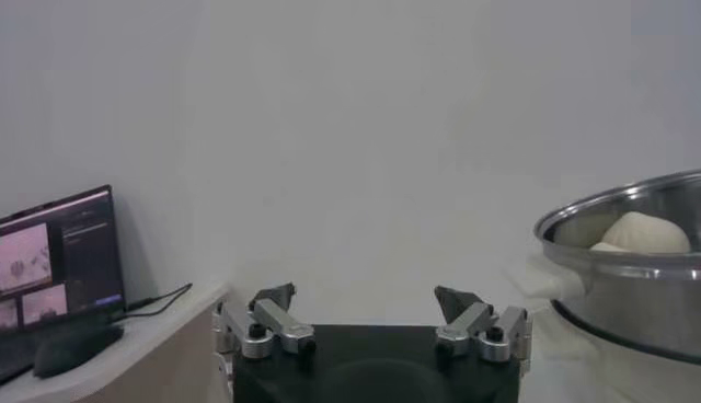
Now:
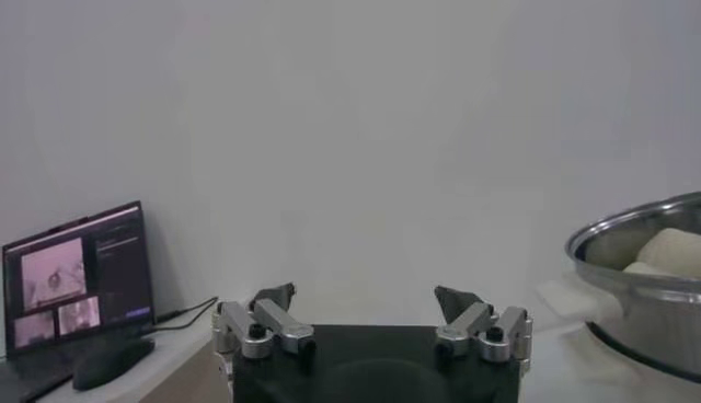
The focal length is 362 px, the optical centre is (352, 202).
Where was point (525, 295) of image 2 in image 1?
[497, 281]
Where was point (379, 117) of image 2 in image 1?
[356, 102]
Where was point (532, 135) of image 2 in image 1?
[507, 122]
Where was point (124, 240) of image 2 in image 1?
[92, 226]
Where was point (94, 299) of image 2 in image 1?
[61, 287]
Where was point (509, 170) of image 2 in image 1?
[485, 156]
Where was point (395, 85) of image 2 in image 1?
[373, 70]
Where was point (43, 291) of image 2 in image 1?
[5, 279]
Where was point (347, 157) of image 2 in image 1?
[324, 142]
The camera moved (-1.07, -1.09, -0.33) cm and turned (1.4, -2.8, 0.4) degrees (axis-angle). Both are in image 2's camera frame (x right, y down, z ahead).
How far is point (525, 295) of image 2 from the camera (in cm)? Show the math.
In image 1: (497, 281)
Lens distortion: small
Corrected for the turn = (497, 281) rotated by (-1.4, 2.8, -0.4) degrees = (519, 291)
Parallax in x = 519 - 525 = -6 px, too small to triangulate
Estimated depth ~ 64.8 cm
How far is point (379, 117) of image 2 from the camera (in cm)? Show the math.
In image 1: (356, 102)
Lens distortion: small
Corrected for the turn = (356, 102) rotated by (-1.4, 2.8, -0.4) degrees = (373, 111)
Parallax in x = 373 - 379 = -6 px, too small to triangulate
Estimated depth ~ 67.5 cm
